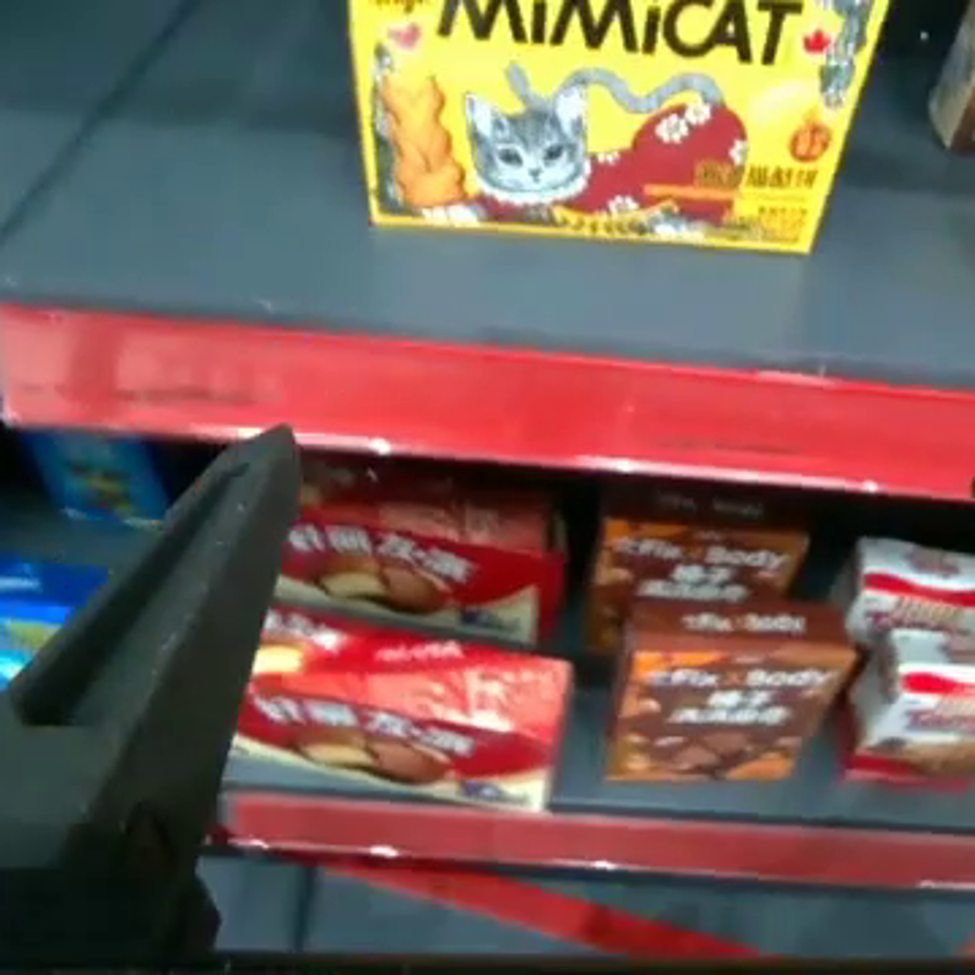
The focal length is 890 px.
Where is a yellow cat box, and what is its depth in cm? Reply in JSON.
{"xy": [599, 109], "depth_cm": 32.3}
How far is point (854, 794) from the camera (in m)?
0.757
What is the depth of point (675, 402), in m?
0.333
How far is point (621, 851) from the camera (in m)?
0.732
